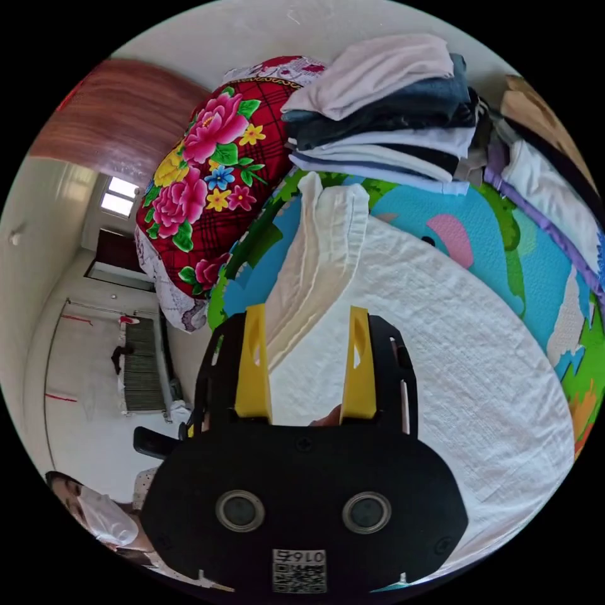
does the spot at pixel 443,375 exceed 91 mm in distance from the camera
yep
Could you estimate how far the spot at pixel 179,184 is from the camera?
429 mm
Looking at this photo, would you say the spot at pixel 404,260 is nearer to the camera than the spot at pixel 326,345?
yep
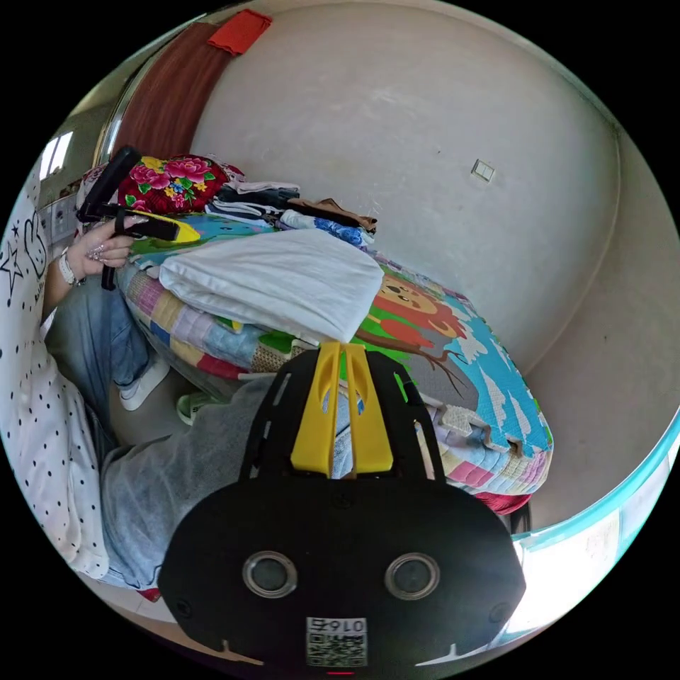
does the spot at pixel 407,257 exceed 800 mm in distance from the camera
yep
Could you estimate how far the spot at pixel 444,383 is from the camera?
294 mm
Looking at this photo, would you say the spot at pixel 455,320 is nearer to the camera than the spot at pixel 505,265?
yep
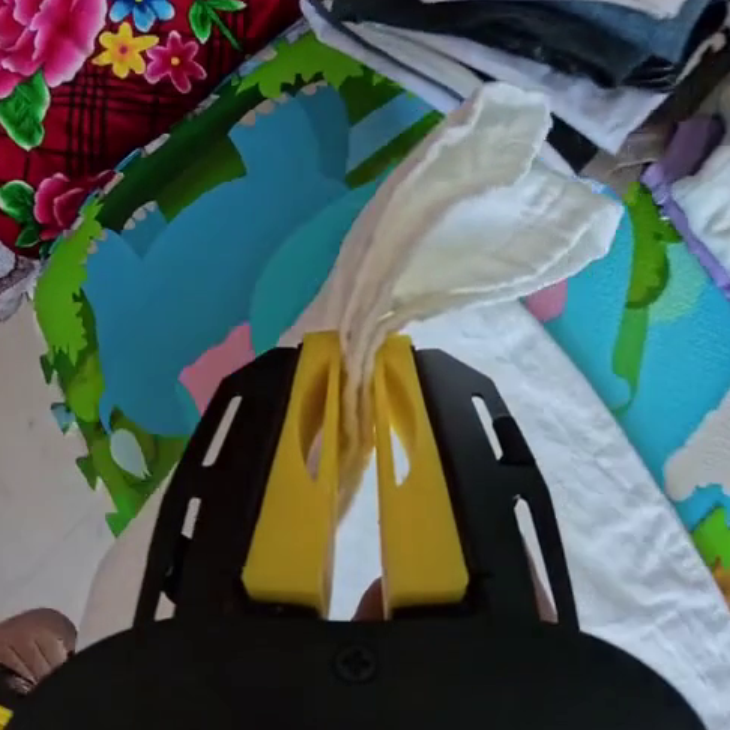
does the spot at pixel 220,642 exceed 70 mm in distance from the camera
nope
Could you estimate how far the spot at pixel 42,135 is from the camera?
395 mm
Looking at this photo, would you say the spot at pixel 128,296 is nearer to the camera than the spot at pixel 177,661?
nope
